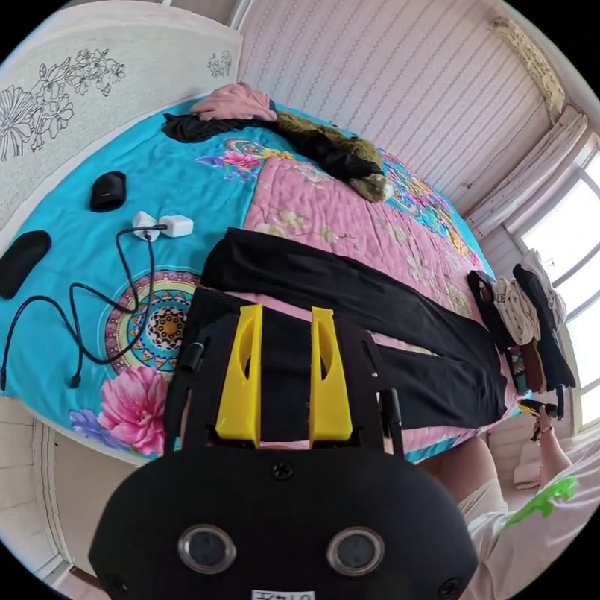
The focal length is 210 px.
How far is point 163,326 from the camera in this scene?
265 millimetres

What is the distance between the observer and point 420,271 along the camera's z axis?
67.8cm

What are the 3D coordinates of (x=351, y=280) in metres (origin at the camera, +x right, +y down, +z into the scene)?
(0.116, -0.044, 0.465)

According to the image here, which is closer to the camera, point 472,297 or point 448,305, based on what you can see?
point 448,305

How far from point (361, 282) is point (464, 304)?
0.64 meters

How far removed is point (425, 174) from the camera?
1.77 meters

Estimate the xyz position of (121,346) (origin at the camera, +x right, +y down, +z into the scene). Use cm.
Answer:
(-25.0, 6.4, 22.6)

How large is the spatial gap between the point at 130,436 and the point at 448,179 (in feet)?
9.32

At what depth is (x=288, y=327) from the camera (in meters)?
0.32

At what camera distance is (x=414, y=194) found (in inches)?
47.36

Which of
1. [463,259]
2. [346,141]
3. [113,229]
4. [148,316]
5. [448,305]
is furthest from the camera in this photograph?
[463,259]

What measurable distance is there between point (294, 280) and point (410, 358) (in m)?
0.30

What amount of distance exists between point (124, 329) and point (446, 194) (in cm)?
284.6

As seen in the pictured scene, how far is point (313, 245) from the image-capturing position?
1.616 ft

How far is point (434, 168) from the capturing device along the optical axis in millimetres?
1677

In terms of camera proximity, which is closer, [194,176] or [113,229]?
[113,229]

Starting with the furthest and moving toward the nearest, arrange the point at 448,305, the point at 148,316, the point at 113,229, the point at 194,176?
1. the point at 448,305
2. the point at 194,176
3. the point at 113,229
4. the point at 148,316

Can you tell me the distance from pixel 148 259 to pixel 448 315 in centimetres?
85.1

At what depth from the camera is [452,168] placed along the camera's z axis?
161.9 cm

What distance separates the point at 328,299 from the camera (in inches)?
15.64

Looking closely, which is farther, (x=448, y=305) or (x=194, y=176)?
(x=448, y=305)

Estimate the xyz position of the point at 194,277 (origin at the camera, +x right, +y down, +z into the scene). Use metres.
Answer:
(-0.177, -0.039, 0.327)

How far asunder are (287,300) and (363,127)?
2009 millimetres
